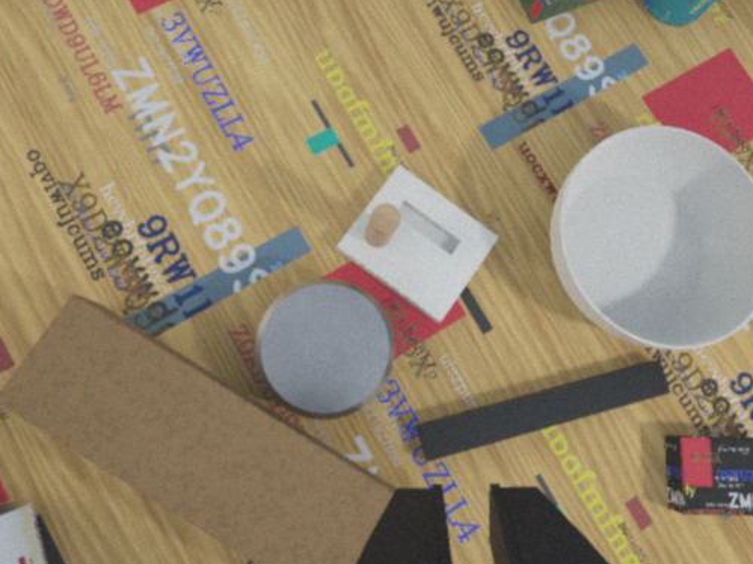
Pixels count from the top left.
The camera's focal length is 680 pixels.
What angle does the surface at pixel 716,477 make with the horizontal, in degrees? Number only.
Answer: 0
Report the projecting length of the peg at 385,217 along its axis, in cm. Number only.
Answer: 4.6
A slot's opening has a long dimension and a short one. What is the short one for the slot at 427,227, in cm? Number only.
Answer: 1.2
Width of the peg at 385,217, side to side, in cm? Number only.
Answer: 1.8
